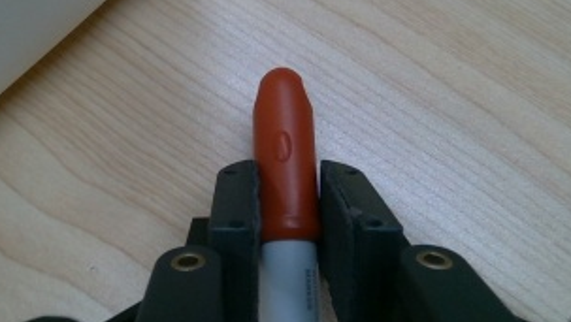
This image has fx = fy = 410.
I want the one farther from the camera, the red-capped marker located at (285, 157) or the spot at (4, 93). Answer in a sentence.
Of the red-capped marker located at (285, 157) and the spot at (4, 93), the more remote from the camera is the spot at (4, 93).

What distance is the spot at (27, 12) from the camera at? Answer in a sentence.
Measured from the camera, the spot at (27, 12) is 3.8 inches away.

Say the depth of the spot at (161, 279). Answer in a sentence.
The distance from the camera to the spot at (161, 279) is 2.4 inches.

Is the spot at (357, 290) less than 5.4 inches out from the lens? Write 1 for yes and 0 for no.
1

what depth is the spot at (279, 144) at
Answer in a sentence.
From the viewpoint of this photo, the spot at (279, 144) is 3.6 inches away.

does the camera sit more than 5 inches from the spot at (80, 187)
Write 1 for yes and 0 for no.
0

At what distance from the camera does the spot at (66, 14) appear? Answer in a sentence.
Along the camera's viewing axis, the spot at (66, 14) is 4.3 inches out.

